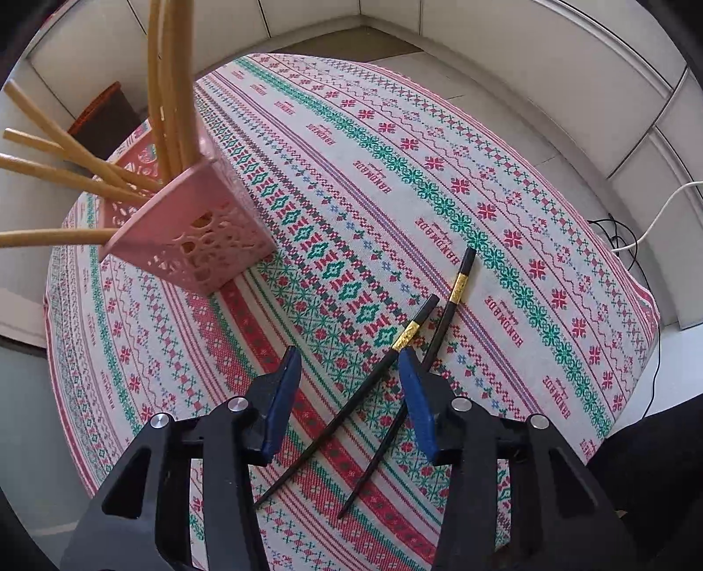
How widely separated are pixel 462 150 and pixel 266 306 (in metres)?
0.20

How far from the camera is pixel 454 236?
0.18 metres

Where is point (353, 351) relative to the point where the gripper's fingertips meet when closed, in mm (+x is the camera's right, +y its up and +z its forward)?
(1, -4, 30)

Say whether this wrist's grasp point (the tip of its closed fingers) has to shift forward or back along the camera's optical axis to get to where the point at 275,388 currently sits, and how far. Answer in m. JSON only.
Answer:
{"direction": "back", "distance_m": 0.045}

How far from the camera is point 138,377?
6.51 inches

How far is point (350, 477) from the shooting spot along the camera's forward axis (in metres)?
0.14

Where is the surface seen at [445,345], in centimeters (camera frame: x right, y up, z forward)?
(5.7, -3.6, 15.7)

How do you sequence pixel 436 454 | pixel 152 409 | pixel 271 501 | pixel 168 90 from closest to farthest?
1. pixel 436 454
2. pixel 168 90
3. pixel 271 501
4. pixel 152 409

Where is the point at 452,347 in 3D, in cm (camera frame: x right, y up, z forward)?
(6.2, -3.7, 15.6)

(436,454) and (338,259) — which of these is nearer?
(436,454)

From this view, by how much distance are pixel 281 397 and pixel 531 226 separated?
0.20 meters

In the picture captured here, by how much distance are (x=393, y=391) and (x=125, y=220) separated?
185 mm

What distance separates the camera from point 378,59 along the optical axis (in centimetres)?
66.8

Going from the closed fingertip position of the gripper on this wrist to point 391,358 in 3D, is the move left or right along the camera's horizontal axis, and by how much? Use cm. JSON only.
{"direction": "right", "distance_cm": 2.3}

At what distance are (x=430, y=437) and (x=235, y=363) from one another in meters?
0.14

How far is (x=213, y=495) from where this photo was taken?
0.136ft

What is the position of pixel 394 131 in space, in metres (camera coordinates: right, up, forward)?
(0.038, 0.137, 0.210)

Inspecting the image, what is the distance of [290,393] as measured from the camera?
9.6 cm

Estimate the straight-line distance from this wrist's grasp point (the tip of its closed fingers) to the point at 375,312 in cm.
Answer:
4.3

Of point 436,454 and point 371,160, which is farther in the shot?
point 371,160

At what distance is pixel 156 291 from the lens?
0.613ft

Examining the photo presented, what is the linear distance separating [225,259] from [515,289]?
194mm

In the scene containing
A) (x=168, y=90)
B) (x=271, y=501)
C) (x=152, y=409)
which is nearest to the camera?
(x=168, y=90)

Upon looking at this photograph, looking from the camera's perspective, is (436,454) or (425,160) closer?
(436,454)

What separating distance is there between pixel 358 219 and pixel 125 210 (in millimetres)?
155

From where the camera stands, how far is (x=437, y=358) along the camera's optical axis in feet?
0.51

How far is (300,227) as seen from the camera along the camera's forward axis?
0.620 ft
